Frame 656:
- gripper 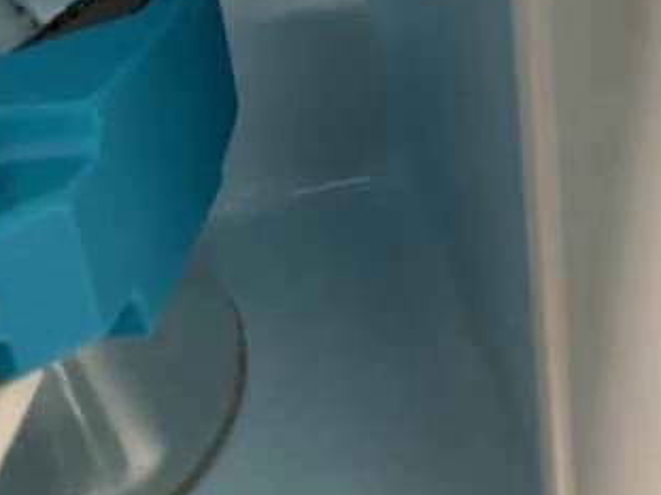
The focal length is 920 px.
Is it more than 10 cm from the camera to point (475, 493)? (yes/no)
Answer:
Yes
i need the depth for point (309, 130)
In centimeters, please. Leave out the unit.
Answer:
21.9
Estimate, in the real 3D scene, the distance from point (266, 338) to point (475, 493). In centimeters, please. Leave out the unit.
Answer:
5.3
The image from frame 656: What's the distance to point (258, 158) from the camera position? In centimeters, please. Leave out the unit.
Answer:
22.1
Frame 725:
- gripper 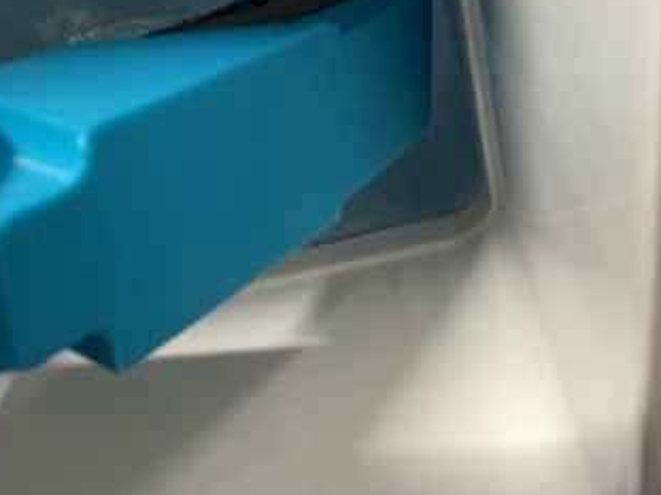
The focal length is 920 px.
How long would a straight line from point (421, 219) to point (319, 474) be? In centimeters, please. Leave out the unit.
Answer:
5.4
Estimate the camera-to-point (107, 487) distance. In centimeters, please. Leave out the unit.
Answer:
17.0
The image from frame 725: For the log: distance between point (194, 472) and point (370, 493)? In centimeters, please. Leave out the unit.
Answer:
3.1
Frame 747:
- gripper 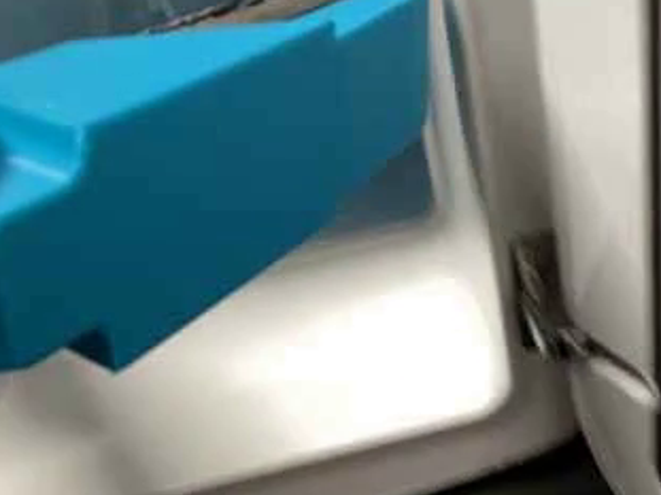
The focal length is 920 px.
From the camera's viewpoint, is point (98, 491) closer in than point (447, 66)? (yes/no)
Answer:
No
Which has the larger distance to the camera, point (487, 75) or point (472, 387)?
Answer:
point (472, 387)
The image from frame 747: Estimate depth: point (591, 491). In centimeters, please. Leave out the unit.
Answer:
24.3
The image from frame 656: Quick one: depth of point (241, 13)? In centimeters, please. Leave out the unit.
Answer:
20.8
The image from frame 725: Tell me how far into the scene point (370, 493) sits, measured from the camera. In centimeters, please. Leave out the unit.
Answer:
15.8
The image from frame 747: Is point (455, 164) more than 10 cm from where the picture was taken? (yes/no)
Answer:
Yes
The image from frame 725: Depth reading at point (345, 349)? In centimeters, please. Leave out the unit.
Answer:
17.5
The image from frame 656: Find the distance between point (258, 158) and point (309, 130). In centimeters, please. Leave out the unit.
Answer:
1.4
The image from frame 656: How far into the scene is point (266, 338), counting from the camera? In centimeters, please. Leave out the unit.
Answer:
19.3
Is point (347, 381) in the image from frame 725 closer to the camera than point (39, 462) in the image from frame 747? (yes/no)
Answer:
Yes
